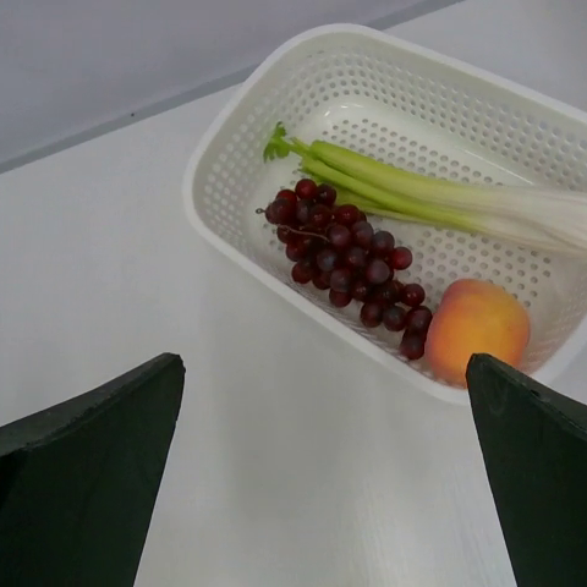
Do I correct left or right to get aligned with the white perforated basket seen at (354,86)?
Right.
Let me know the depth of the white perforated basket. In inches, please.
19 in.
